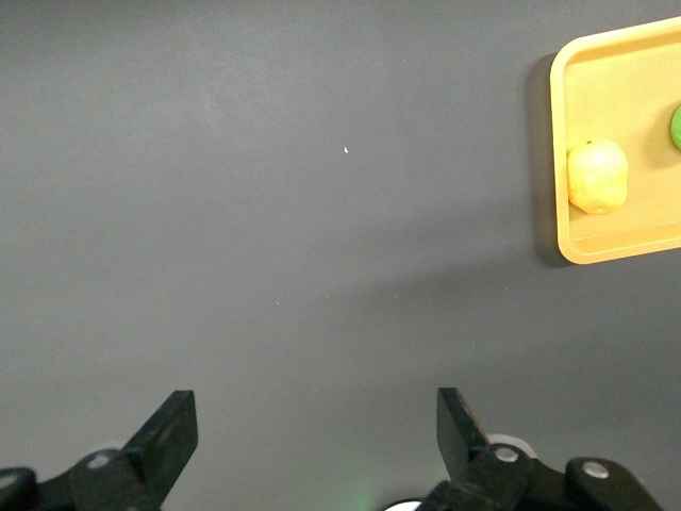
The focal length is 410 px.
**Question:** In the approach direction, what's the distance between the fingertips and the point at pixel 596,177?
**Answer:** 31 cm

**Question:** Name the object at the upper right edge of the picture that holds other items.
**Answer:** A yellow tray.

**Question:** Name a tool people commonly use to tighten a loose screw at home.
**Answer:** A screwdriver.

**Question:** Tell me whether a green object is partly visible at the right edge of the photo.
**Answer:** Yes, part of a green object is visible at the right edge.

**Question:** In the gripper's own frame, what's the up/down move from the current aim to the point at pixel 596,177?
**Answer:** 13 cm up

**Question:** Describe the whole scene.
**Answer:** A plain gray surface fills most of the view, with a yellow tray in the upper right holding a rounded yellow object and part of a green one. Two black gripper parts reach in from the bottom of the picture.

